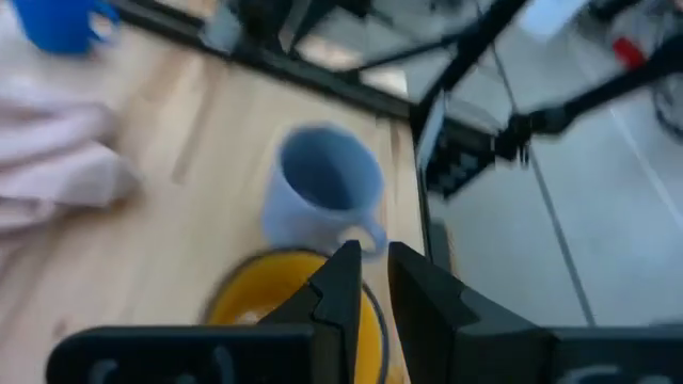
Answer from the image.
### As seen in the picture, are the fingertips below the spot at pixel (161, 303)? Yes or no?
No.

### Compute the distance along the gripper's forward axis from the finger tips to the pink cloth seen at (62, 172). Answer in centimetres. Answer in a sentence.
In the gripper's forward direction, the gap from the tips to the pink cloth seen at (62, 172) measures 26.3 centimetres.

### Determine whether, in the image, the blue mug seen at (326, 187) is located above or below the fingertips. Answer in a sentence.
The blue mug seen at (326, 187) appears above the fingertips in the image.

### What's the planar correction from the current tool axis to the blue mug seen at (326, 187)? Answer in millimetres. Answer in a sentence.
The in-plane displacement from the gripper axis to the blue mug seen at (326, 187) amounts to 29 millimetres left and 50 millimetres down.

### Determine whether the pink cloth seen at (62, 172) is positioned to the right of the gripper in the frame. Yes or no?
no

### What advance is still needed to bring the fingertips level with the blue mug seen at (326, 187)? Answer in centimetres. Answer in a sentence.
Moving straight along its axis, the tool tip reaches the level of the blue mug seen at (326, 187) after 21.8 centimetres.

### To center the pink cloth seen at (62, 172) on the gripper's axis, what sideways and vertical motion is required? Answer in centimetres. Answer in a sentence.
In the gripper frame, pointing the fingers straight at the pink cloth seen at (62, 172) calls for a shift of 32.0 centimetres left and 4.8 centimetres down.

